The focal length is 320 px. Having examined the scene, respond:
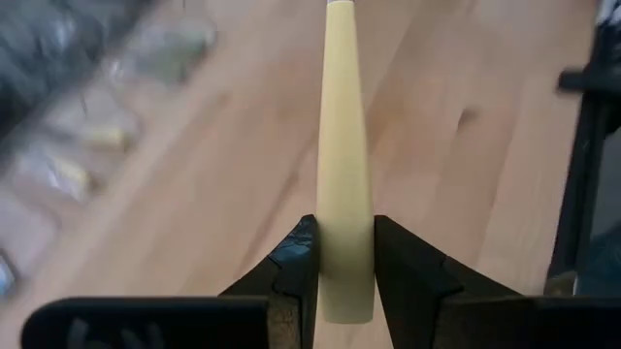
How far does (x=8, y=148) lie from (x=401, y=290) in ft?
2.211

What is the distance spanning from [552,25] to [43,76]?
29.50 inches

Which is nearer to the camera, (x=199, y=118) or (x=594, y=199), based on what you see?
(x=594, y=199)

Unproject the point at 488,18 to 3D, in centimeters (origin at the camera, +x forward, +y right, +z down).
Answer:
(37.2, 21.0, -19.1)

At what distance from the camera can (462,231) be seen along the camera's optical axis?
258mm

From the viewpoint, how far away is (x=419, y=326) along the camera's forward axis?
0.065 meters

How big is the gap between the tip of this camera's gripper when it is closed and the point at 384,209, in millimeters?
185

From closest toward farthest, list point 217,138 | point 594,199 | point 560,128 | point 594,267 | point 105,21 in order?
point 594,267
point 594,199
point 560,128
point 217,138
point 105,21

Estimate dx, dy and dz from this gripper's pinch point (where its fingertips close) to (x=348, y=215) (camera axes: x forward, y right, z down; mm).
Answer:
(-10, 1, -7)

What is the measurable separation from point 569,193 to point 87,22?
76.9cm

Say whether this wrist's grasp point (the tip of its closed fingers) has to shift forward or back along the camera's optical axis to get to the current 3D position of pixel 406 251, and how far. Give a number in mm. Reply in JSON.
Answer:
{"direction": "back", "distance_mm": 34}

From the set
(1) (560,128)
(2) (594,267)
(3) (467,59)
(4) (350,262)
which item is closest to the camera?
(4) (350,262)

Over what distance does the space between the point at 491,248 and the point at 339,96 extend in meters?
0.202

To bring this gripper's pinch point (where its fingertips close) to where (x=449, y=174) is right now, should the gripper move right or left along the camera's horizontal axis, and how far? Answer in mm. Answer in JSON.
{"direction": "right", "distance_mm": 115}

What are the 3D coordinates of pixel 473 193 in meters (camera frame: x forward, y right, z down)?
(0.272, 0.140, 0.014)

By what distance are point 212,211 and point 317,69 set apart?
22.2cm

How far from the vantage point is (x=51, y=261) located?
14.29 inches

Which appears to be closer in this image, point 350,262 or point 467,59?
point 350,262

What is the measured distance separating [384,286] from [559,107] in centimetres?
30.9

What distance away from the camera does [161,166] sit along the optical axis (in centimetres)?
39.5

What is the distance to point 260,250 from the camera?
0.980 ft

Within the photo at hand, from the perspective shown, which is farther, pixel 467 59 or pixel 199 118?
pixel 199 118

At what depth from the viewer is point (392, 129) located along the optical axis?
1.079 ft

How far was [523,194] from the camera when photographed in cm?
26.0

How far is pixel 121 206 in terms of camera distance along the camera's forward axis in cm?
37.7

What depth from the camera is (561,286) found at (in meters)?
0.219

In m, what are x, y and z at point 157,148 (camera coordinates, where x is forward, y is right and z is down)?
(0.413, -0.205, -0.038)
